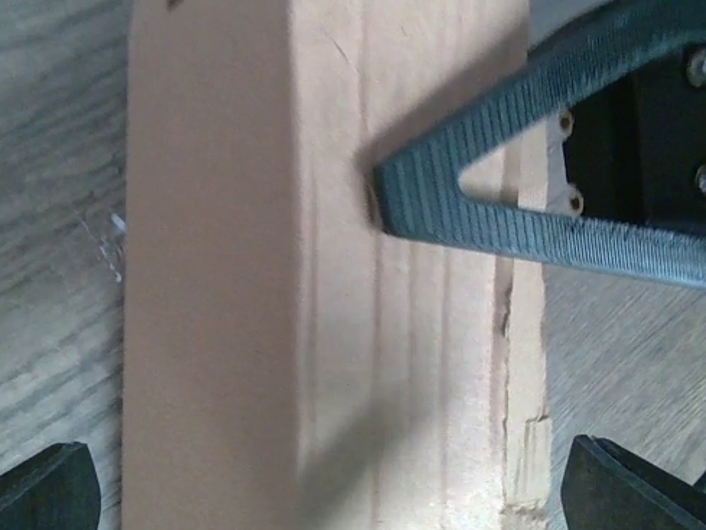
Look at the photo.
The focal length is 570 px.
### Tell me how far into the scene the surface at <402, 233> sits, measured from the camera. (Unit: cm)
The surface at <402, 233> sits about 10.8 centimetres away.

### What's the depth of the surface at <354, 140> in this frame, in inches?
Roughly 4.3 inches from the viewpoint.

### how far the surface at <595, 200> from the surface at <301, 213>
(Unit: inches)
It's about 3.1 inches.

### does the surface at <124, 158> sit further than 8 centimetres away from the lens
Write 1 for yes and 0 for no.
1

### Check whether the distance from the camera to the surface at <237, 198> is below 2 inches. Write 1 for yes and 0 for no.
0

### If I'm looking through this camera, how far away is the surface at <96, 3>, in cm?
Roughly 19.7 centimetres from the viewpoint.

